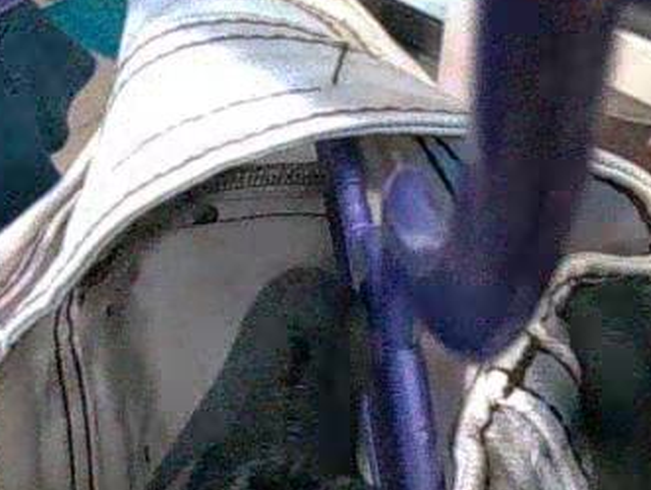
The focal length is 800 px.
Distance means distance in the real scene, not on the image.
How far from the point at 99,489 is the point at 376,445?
0.224ft

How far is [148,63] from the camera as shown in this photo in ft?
0.428

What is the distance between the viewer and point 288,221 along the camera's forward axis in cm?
12.5

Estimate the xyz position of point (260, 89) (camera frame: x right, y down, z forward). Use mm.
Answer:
(-9, -22, 113)

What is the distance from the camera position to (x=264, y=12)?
14.0 centimetres

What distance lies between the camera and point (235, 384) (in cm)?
7.5

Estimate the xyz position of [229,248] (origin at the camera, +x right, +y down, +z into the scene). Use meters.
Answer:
(-0.015, 0.001, 0.129)

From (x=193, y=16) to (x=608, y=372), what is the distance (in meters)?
0.095

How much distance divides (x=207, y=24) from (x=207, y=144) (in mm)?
36

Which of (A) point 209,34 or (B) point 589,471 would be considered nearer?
(B) point 589,471

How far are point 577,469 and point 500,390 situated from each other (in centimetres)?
1.1

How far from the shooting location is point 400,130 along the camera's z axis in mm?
99

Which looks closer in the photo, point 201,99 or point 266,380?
point 266,380

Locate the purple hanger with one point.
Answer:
[510, 77]

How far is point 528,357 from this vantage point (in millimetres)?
83

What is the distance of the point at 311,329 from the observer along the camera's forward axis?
0.278 feet

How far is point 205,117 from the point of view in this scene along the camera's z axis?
111 mm

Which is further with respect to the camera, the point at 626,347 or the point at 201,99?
the point at 201,99
